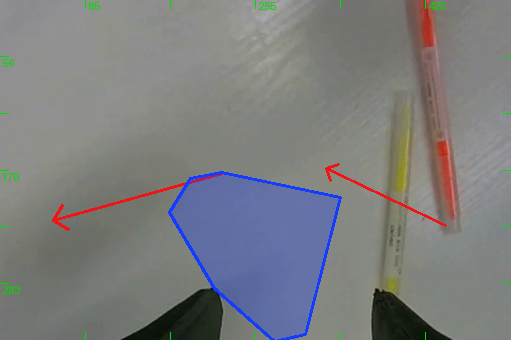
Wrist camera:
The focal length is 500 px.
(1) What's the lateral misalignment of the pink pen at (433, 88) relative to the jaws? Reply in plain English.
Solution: 0.070 metres to the right, roughly.
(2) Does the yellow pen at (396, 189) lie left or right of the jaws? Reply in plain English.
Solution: Right, no doubt.
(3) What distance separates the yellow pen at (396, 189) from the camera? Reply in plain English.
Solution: The camera is 0.272 metres from the yellow pen at (396, 189).
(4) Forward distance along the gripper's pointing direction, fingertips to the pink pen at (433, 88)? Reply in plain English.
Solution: It's 0.146 metres.
